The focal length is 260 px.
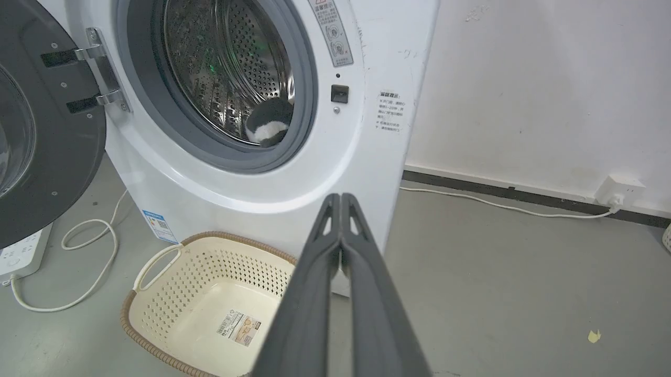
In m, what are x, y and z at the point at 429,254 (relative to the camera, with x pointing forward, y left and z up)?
(0.708, -0.263, -0.191)

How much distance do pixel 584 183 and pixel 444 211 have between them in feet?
1.46

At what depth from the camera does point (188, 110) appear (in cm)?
50.7

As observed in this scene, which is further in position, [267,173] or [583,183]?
[583,183]

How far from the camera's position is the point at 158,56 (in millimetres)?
446

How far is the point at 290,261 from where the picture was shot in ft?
1.68

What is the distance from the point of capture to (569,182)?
31.38 inches

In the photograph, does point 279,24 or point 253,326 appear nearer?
point 279,24

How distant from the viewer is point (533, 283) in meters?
0.64

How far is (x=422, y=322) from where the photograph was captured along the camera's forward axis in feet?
1.85

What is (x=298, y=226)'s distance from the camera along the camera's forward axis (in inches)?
18.79

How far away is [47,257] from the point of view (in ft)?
2.22

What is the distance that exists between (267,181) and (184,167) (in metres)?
0.19

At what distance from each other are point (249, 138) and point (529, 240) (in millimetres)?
830

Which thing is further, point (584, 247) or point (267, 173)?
point (584, 247)

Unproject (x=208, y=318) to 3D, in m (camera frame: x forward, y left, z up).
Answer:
(0.560, 0.279, -0.295)

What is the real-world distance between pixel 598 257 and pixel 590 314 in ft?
0.70
